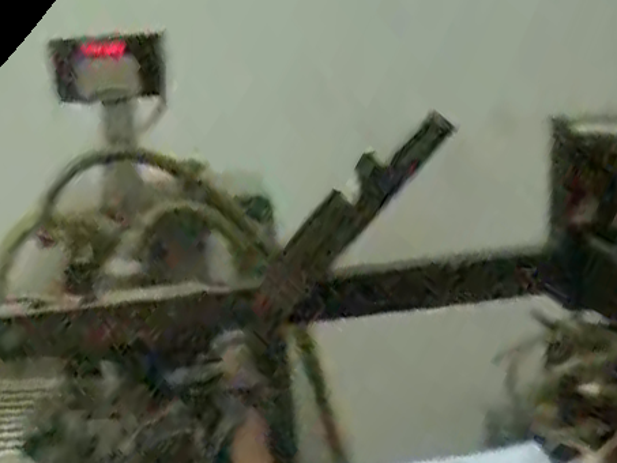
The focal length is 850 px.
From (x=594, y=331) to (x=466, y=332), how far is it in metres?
0.149

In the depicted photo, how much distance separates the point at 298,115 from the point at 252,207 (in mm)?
175

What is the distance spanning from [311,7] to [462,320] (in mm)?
441

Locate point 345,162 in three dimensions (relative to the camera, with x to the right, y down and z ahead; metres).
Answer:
(0.049, -0.091, 1.125)

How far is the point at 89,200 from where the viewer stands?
1.024 m

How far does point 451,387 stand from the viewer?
3.358ft

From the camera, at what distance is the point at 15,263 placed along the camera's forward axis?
101.4cm

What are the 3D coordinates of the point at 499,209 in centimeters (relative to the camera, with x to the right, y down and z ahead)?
(22.1, -2.6, 98.4)

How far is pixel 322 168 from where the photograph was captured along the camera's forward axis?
1.192 m

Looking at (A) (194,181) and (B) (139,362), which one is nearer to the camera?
(B) (139,362)

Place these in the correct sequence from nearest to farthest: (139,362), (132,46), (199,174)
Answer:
(139,362), (132,46), (199,174)

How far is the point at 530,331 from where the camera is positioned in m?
0.882

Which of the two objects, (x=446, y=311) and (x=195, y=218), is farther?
(x=195, y=218)

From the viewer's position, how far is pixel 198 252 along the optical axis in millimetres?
1096

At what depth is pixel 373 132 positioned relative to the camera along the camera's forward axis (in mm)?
1043

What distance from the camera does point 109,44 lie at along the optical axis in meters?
1.009

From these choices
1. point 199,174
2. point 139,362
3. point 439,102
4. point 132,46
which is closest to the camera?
point 139,362

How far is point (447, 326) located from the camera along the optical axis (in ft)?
3.048

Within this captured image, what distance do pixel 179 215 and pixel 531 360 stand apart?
0.474 meters

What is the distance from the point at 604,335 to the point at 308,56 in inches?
21.37

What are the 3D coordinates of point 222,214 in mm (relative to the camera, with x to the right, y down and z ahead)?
(-116, -23, 1152)

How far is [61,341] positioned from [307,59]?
520mm

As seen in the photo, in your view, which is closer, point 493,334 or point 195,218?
point 493,334
